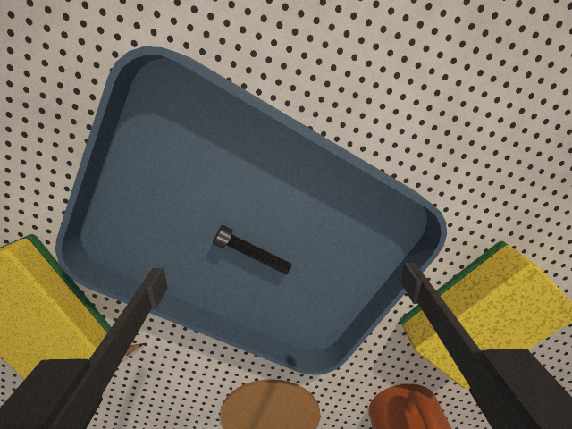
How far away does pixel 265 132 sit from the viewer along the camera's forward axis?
0.662 feet

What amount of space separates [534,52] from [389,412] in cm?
30.3

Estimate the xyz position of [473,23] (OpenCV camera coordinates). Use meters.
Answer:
(0.111, -0.113, 0.182)

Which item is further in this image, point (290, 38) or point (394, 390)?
point (394, 390)

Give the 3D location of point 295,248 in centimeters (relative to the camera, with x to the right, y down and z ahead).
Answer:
(0.7, 2.6, 23.6)

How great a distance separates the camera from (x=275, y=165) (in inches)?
8.29

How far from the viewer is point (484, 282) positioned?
8.90 inches

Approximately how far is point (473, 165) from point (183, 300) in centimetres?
24.3

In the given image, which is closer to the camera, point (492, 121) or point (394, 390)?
point (492, 121)

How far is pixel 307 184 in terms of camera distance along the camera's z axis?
21.6 cm

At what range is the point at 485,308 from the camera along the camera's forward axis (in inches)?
8.70

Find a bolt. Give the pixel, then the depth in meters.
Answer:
(249,249), 0.223 meters

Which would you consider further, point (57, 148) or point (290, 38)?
point (57, 148)

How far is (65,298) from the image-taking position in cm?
23.4

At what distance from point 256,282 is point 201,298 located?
1.90 inches

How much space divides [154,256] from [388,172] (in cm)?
18.5

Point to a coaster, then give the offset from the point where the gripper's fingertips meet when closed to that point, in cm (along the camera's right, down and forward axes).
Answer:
[270,407], offset (-1.5, 16.3, 16.6)

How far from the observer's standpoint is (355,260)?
0.791ft

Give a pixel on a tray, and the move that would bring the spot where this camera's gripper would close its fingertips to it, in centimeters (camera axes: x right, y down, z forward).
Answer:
(252, 184), offset (-2.3, -4.8, 7.8)

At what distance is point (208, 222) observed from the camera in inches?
8.90

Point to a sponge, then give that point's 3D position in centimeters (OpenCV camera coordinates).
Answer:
(492, 308), at (14.9, 6.8, 22.1)
